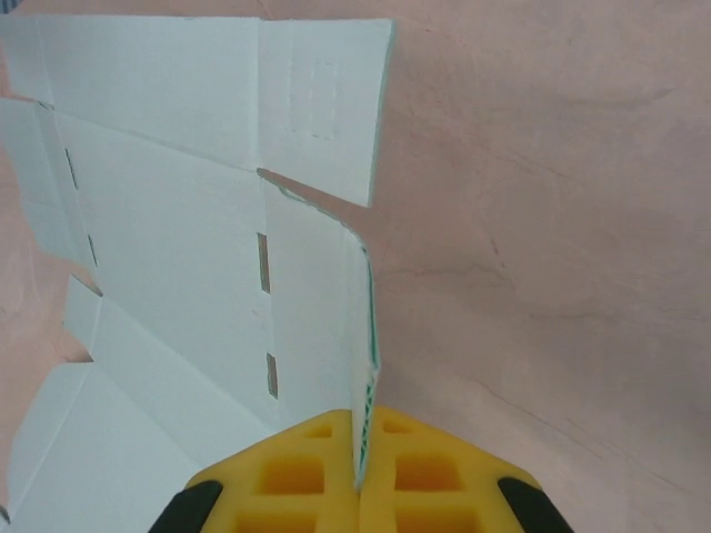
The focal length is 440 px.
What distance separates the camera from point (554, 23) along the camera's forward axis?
11.18 inches

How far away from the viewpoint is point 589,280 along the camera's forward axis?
22.6 cm

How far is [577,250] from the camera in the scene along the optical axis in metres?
0.233

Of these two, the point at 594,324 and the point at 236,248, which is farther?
the point at 594,324

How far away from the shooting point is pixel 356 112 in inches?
3.39

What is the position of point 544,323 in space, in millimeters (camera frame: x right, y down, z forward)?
(100, 29, 224)

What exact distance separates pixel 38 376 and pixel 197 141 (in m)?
0.240

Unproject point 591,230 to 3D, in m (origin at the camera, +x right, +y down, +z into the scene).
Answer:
(0.131, -0.020, 0.235)

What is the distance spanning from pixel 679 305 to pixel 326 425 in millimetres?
212

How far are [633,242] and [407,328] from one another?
0.417 ft

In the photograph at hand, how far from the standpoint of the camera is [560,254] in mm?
234

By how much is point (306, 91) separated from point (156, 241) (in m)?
0.111

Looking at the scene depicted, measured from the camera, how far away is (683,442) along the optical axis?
0.637 ft

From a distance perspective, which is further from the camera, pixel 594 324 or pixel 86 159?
pixel 594 324

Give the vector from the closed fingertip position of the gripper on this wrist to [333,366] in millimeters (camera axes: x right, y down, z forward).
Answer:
(-6, -8, 26)

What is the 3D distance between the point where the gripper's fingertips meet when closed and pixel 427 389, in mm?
141

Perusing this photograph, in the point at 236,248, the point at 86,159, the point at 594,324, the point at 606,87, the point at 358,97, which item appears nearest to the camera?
the point at 358,97

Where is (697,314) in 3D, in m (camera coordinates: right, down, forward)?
(0.168, 0.023, 0.210)

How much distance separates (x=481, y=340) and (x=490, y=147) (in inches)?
4.66

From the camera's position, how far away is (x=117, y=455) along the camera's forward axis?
0.764 ft

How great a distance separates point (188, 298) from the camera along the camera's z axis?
0.574 ft

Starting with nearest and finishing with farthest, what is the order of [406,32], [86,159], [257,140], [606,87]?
[257,140] → [86,159] → [606,87] → [406,32]

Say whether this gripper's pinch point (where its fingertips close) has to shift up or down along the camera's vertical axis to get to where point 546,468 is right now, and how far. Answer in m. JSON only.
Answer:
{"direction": "down", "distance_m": 0.059}

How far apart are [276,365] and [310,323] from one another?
0.109ft

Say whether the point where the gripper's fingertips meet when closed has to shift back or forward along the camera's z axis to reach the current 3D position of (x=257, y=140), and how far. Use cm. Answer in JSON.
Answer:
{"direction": "forward", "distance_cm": 2.0}

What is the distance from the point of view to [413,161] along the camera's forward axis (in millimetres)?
273
